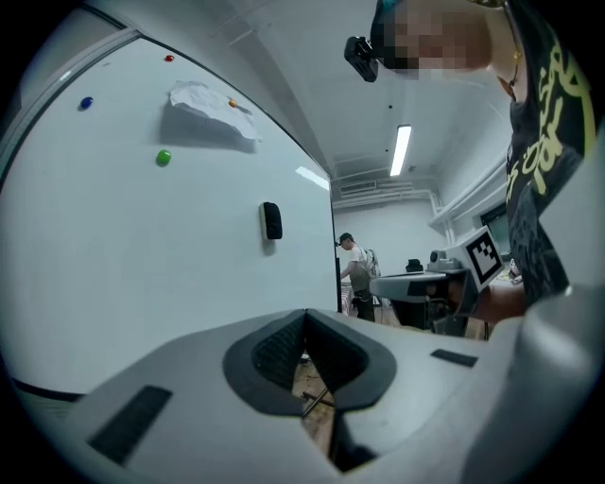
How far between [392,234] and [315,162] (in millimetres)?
3300

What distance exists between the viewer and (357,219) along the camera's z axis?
12.198 feet

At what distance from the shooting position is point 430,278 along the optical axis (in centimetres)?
13.5

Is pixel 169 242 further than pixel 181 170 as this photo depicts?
No

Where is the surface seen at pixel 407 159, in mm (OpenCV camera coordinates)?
(2396, -1847, 2565)

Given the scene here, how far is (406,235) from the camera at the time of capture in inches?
122.01

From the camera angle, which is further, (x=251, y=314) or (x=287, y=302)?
(x=287, y=302)

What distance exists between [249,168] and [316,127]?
268.8 cm

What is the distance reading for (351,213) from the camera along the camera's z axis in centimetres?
384.3

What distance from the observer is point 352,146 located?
2.665 meters

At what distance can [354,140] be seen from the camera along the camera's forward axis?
248.6 cm

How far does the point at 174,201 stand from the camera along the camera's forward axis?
22.1 cm

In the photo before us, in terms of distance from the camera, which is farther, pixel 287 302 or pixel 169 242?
pixel 287 302

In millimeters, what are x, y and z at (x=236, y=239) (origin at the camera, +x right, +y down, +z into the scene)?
(-162, -1, 330)

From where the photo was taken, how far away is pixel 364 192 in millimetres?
3540

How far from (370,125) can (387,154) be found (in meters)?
0.950

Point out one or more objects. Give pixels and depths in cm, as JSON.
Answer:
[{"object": "small dark block", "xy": [271, 220], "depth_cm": 39.6}]

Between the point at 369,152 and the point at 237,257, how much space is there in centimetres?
355.9
